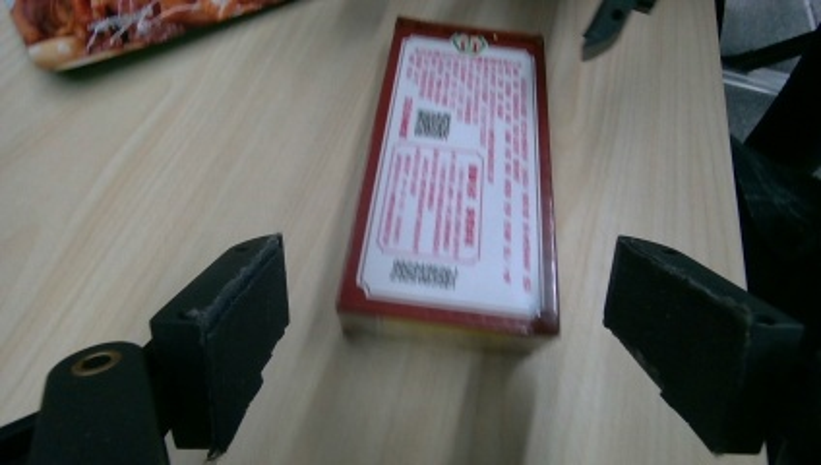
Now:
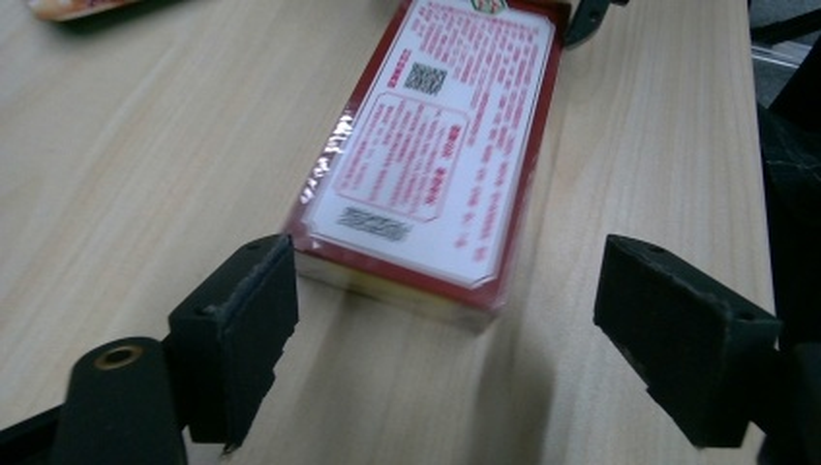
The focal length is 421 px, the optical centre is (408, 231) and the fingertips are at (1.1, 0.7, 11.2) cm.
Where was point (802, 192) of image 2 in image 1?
[779, 227]
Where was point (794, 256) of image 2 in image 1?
[773, 289]
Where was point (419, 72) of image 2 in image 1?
[425, 119]
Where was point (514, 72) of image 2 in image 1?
[510, 106]
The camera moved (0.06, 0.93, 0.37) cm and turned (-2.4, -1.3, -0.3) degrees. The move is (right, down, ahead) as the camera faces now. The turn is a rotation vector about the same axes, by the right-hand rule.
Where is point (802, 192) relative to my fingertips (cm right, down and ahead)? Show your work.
Match in image 1: (779, 227)
Lens distortion: small
Corrected for the turn = (779, 227) rotated by (2.4, 1.3, 0.3) degrees = (797, 211)
Parallax in y = 211 - 192 = 19 px
Pixels from centre = 211 - 231 = -20 px
Depth = (focal length * move down - pixels from centre * move ahead) / parallax = (421 * 0.93 - (-20) * 0.37) / 19 = (391.53 - (-7.4)) / 19 = 398.93 / 19 = 21.0 cm
Right of the camera ≈ 19.9 cm
Down from the camera ≈ -2.0 cm
From the fingertips = (right, down, depth) - fingertips = (19.9, -2.0, 21.0) - (1.1, 0.7, 11.2) = (18.8, -2.7, 9.8) cm
Would closing now pinch that exact spot? no
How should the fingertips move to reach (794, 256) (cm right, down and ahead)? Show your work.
Match in image 1: (773, 289)
Lens distortion: small
Corrected for the turn = (773, 289) rotated by (2.4, 1.3, 0.3) degrees = (788, 274)
Parallax in y = 274 - 256 = 18 px
Pixels from centre = 274 - 231 = 43 px
Depth = (focal length * move down - pixels from centre * move ahead) / parallax = (421 * 0.93 - 43 * 0.37) / 18 = (391.53 - 15.91) / 18 = 375.62 / 18 = 20.9 cm
Right of the camera ≈ 19.4 cm
Down from the camera ≈ 1.3 cm
From the fingertips = (right, down, depth) - fingertips = (19.4, 1.3, 20.9) - (1.1, 0.7, 11.2) = (18.3, 0.6, 9.7) cm
Would closing now pinch that exact spot? no
